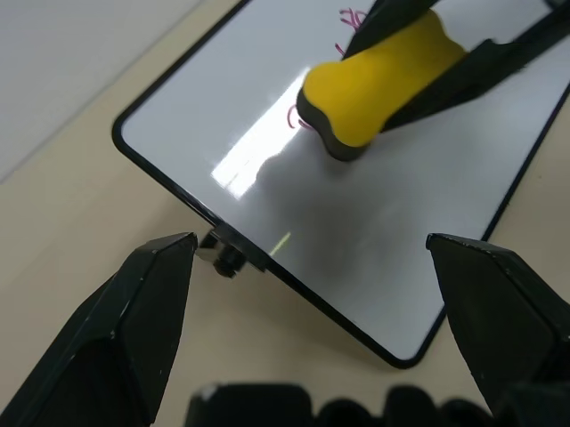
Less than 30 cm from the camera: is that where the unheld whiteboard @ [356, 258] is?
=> Yes.
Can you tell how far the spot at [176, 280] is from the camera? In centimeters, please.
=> 9
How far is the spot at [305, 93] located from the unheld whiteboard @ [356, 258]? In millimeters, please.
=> 79
